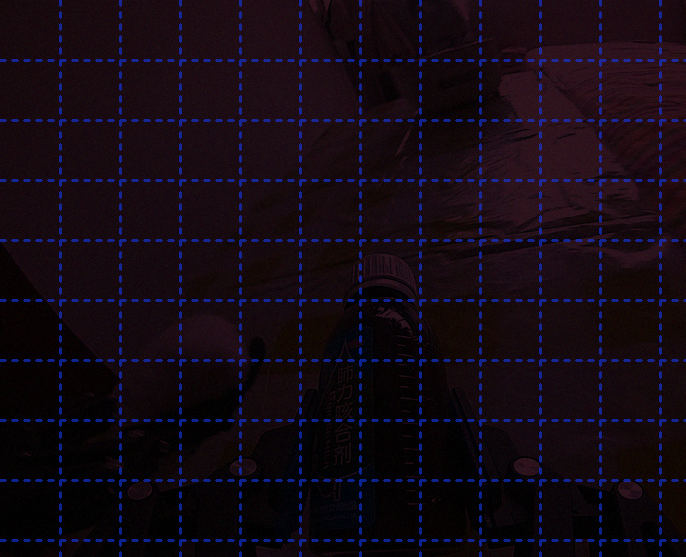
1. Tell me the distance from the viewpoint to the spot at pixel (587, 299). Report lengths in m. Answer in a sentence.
The distance from the camera to the spot at pixel (587, 299) comes out to 0.170m.
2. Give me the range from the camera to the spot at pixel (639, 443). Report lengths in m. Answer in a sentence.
The z-distance from the camera to the spot at pixel (639, 443) is 0.098m.
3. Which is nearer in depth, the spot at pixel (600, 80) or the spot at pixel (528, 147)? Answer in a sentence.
Of the spot at pixel (600, 80) and the spot at pixel (528, 147), the one in front from the camera's view is the spot at pixel (528, 147).
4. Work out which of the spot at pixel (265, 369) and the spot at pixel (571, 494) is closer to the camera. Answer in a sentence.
Between the spot at pixel (265, 369) and the spot at pixel (571, 494), the lens is nearest to the spot at pixel (571, 494).
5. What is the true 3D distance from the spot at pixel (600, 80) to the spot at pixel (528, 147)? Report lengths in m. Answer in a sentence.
The vector from the spot at pixel (600, 80) to the spot at pixel (528, 147) has a length of 0.394m.
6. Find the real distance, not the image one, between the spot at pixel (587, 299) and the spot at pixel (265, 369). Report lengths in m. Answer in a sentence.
As the crow flies, the spot at pixel (587, 299) to the spot at pixel (265, 369) is 0.226m.
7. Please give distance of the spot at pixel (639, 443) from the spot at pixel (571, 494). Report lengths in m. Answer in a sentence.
The distance from the spot at pixel (639, 443) to the spot at pixel (571, 494) is 0.092m.
